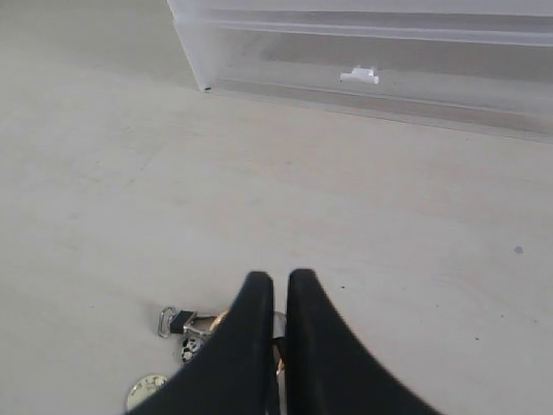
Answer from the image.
| the point at (x=78, y=294) depth estimate | 340 mm. |
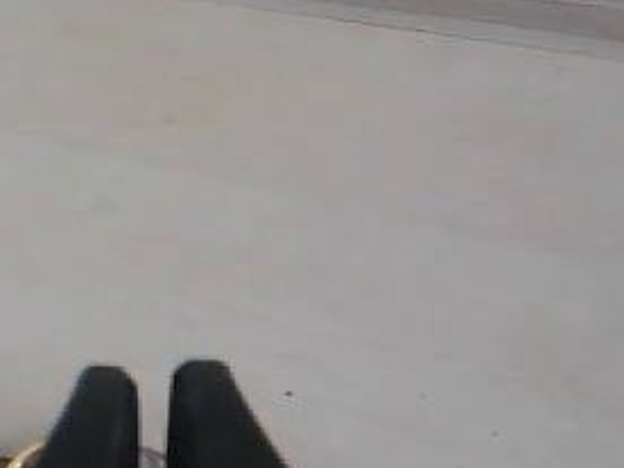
| the point at (x=28, y=238) depth estimate | 347 mm. |
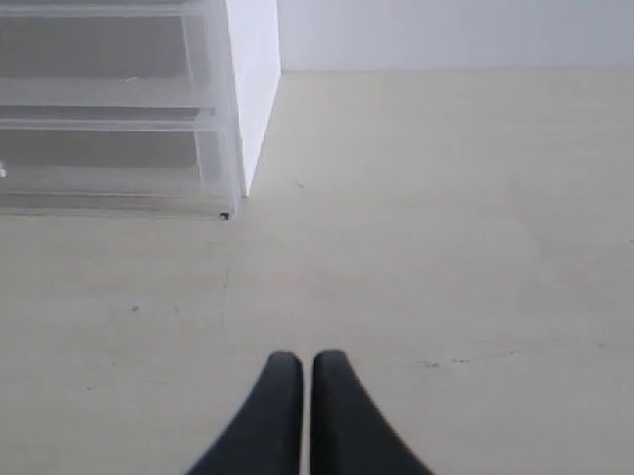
| the point at (x=554, y=442) depth estimate | 301 mm. |
